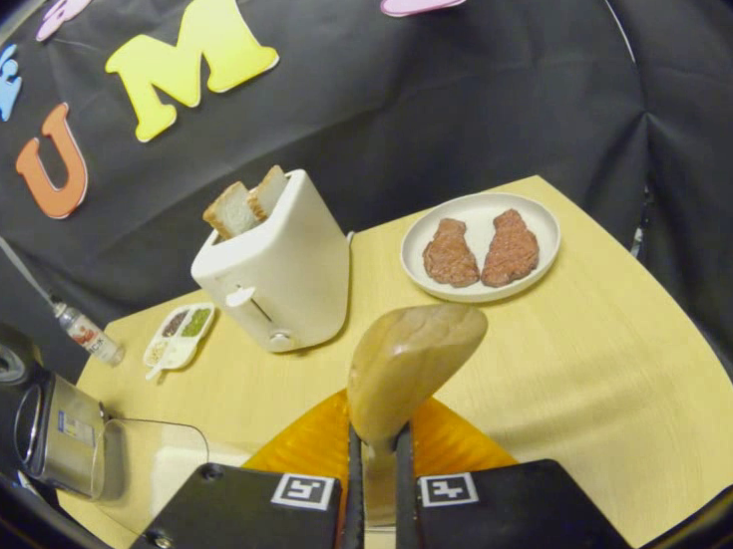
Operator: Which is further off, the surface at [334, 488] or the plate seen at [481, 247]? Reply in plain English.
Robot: I'd go with the plate seen at [481, 247].
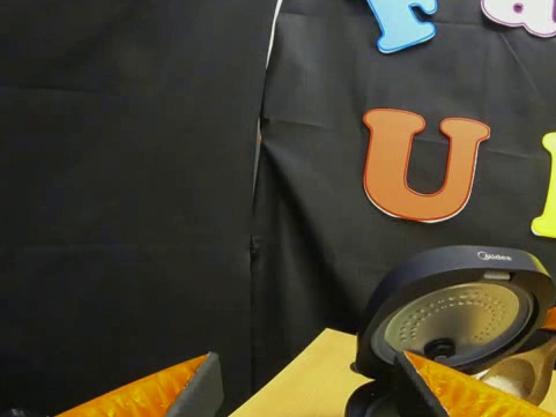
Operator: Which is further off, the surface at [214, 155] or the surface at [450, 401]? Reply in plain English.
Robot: I'd go with the surface at [214, 155].
